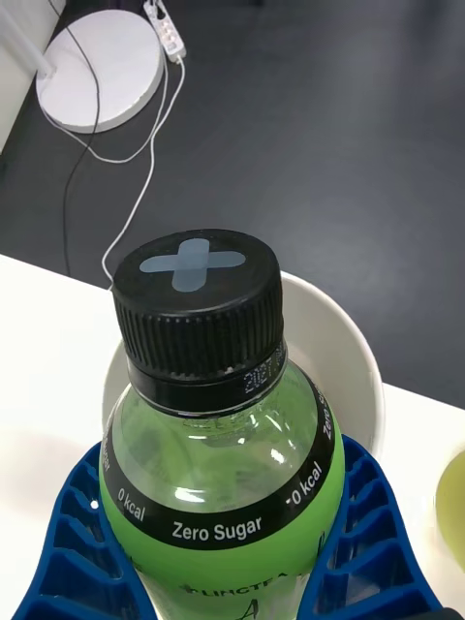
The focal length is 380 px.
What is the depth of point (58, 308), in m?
0.577
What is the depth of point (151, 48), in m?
1.519
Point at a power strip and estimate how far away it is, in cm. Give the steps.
Location: (159, 15)
Opposite edges: (157, 33), (173, 25)
Size in the image = √((173 − 157)² + (33 − 25)²) = 18 px
Actual size ≈ 7.5 cm
Distance from the camera = focal length × actual size ÷ size in the image = 380 × 7.5 ÷ 18 = 158.3 cm
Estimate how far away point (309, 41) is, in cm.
144.3
